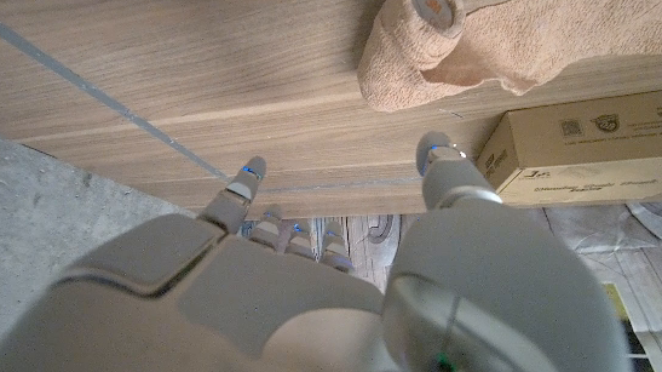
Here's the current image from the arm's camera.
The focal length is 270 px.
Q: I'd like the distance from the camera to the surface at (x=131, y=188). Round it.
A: about 22 inches
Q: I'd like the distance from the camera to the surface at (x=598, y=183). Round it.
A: about 13 inches
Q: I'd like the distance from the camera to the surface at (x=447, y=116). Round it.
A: about 13 inches
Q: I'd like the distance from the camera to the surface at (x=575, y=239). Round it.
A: about 26 inches
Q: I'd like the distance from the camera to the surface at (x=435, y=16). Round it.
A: about 7 inches
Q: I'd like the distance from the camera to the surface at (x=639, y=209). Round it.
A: about 26 inches
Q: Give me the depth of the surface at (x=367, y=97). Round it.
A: about 9 inches
